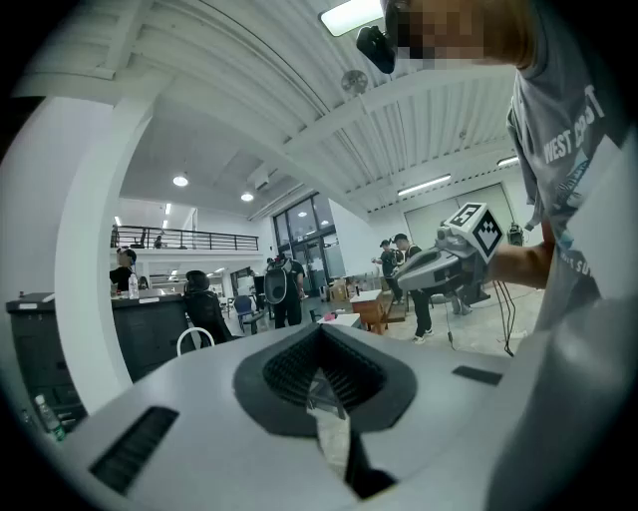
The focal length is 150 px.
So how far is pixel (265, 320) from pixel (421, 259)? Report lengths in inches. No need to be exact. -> 159
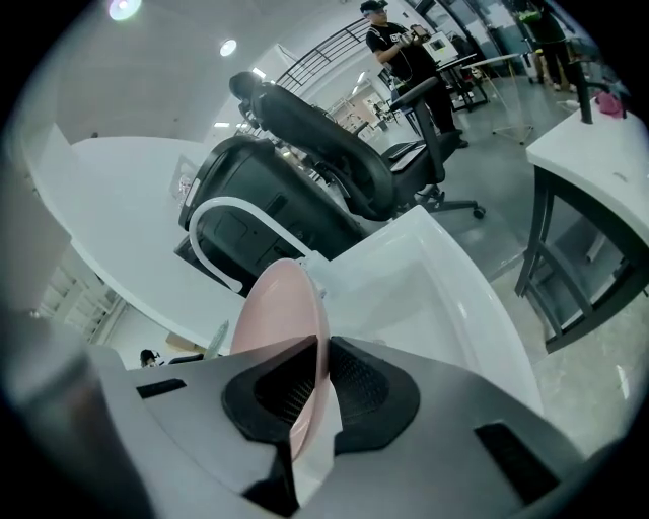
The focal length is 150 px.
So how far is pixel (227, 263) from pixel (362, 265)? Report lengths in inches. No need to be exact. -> 33
